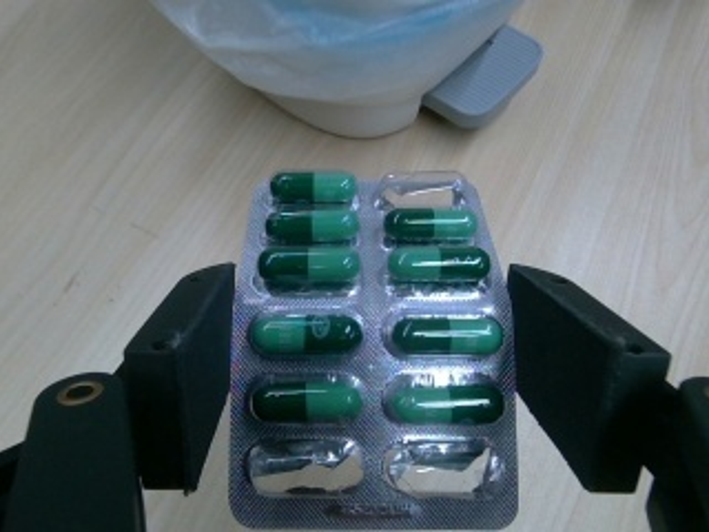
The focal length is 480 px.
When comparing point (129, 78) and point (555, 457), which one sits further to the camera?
point (129, 78)

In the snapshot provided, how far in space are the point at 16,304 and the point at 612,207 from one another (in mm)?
321

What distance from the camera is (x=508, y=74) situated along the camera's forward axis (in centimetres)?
26.3

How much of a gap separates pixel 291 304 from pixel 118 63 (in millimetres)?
299

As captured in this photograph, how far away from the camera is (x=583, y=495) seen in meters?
0.21

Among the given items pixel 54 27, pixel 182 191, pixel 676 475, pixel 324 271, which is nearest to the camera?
pixel 676 475

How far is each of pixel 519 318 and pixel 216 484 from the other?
0.17m

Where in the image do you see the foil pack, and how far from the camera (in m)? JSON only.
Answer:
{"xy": [373, 342], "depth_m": 0.084}

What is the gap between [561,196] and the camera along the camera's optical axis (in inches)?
10.52

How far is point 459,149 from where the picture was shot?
27.9cm

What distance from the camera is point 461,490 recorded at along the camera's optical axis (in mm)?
80

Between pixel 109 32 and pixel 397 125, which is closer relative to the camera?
pixel 397 125

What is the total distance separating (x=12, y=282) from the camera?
0.25 m

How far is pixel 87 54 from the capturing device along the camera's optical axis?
31.1 cm

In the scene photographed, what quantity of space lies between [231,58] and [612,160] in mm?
212

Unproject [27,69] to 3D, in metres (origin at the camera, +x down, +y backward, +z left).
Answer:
(-0.131, -0.306, 0.218)

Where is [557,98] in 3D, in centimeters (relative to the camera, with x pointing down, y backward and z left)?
(-10.0, -29.4, -12.1)

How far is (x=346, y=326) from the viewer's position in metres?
0.08
